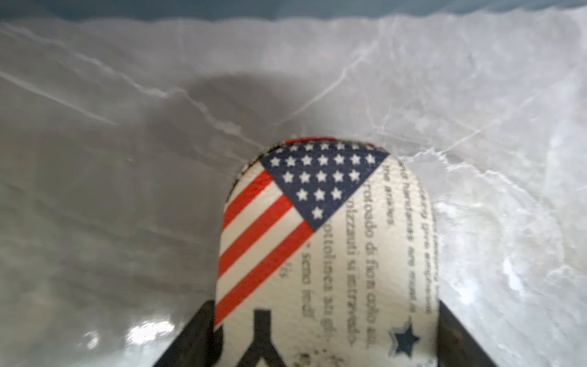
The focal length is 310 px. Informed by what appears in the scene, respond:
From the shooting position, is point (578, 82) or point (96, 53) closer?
point (96, 53)

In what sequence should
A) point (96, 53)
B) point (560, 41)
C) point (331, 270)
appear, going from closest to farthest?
point (331, 270), point (96, 53), point (560, 41)

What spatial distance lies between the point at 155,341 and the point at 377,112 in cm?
13.2

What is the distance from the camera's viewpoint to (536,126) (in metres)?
0.163

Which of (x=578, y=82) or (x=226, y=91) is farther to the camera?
(x=578, y=82)

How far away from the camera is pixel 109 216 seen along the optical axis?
12.9cm

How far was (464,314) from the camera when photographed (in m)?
0.165

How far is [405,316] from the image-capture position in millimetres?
80

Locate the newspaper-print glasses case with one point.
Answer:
(326, 254)

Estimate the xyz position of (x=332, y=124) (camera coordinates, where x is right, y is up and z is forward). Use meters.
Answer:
(0.019, 0.026, 0.141)

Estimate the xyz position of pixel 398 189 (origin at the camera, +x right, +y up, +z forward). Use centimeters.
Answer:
(2.9, -0.1, 8.2)

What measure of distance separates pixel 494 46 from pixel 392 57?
6.3 centimetres

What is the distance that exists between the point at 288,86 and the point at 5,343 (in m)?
0.138

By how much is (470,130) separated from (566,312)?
12.1 cm

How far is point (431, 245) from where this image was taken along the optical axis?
0.083 m

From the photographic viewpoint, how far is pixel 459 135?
0.506ft

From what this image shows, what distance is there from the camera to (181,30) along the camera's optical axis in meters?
0.126

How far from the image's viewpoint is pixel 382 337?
0.079 metres
